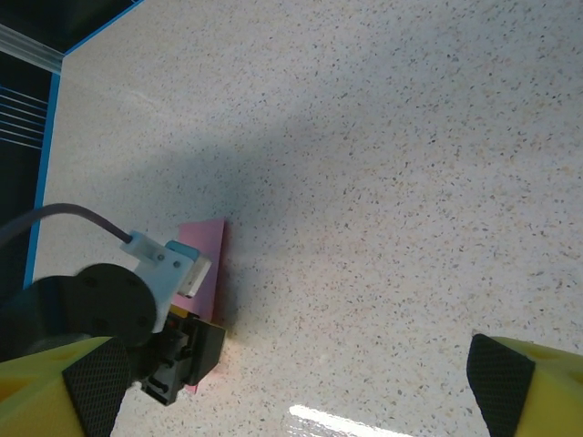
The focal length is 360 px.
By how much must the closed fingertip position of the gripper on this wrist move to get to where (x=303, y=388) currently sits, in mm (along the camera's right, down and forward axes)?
(9, 120, 237)

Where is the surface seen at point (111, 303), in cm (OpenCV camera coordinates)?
(-10.9, 4.9, 21.3)

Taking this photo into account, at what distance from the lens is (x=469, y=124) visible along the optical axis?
27.8 cm

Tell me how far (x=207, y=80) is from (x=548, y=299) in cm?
44.6

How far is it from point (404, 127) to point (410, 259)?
11.5 cm

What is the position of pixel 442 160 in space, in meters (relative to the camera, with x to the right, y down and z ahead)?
(0.120, -0.050, 0.286)

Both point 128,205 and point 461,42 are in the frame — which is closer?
point 461,42

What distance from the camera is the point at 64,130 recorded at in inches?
28.90

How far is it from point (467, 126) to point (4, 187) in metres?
0.899

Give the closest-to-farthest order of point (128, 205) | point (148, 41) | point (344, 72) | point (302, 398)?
point (302, 398) → point (344, 72) → point (128, 205) → point (148, 41)

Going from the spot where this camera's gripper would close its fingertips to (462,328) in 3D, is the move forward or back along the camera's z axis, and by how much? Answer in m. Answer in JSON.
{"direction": "forward", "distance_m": 0.168}

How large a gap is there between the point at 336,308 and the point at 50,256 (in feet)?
2.063

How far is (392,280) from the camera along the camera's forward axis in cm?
29.6

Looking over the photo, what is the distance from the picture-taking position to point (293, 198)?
0.367m

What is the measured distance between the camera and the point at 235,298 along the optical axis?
395 millimetres

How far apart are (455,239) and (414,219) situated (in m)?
0.036

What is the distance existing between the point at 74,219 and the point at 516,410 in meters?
0.731

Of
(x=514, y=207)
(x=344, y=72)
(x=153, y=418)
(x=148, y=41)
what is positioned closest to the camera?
(x=514, y=207)

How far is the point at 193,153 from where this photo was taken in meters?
0.473

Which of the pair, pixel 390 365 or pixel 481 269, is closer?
pixel 481 269

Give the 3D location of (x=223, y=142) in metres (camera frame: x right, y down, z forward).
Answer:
(-0.085, -0.099, 0.441)

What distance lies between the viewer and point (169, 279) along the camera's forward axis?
29.9 centimetres

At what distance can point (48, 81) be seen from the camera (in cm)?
83.3

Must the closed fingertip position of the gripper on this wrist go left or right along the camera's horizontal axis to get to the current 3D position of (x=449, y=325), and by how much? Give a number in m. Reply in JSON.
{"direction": "right", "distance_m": 0.116}

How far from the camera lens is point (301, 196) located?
14.23 inches

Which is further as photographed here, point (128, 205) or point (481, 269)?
point (128, 205)

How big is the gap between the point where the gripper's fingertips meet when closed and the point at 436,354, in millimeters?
217
